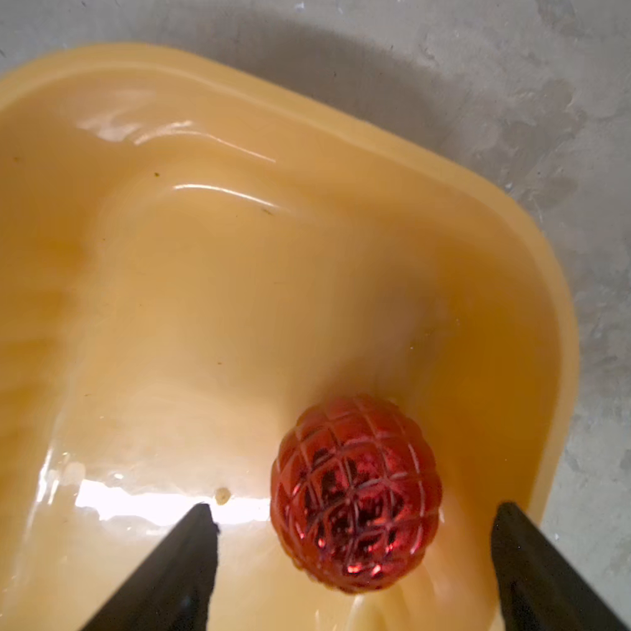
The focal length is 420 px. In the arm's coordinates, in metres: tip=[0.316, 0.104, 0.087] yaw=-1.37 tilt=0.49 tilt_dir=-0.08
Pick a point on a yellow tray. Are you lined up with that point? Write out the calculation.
Yellow tray: pixel (30, 305)
Spot straight below the gripper: (342, 480)
Gap right in the picture ≈ -0.092 m
Gap up in the picture ≈ 0.046 m
Picture right, in the arm's axes = (cos(yaw), sin(yaw)) = (cos(-1.37), sin(-1.37)) = (0.199, -0.980)
Picture up, in the arm's axes = (-sin(yaw), cos(yaw)) = (0.980, 0.199)
Move = gap right × picture right + gap up × picture up = -0.092 × (0.199, -0.980) + 0.046 × (0.980, 0.199) = (0.027, 0.099) m
Goal = tip + move = (0.316, 0.104) + (0.027, 0.099) = (0.343, 0.203) m
Length of the move = √(0.027² + 0.099²) = 0.103 m
Lined up (within 0.02 m)? 0.103 ≥ 0.02, so no
